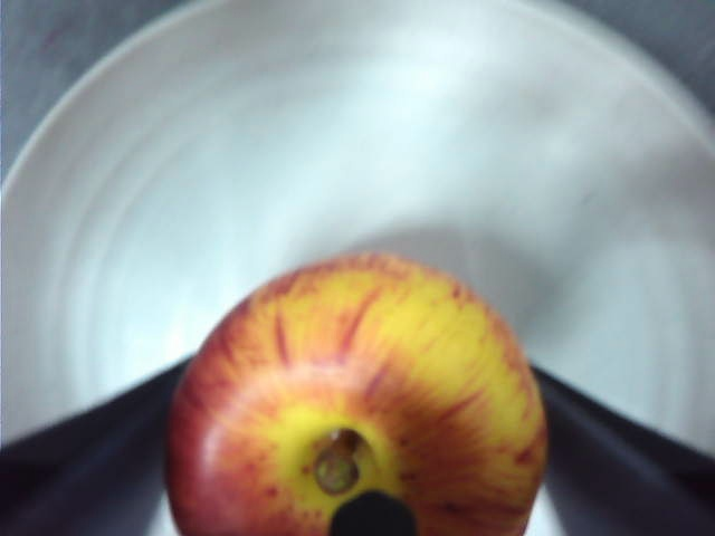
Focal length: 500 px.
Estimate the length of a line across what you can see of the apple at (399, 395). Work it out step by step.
Physical span ≈ 6.3 cm
Endpoints: (174, 395), (540, 395)
Apparent span = 540 − 174 = 366 px
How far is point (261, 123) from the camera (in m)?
0.141
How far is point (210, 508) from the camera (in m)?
0.080
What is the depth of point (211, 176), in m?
0.143
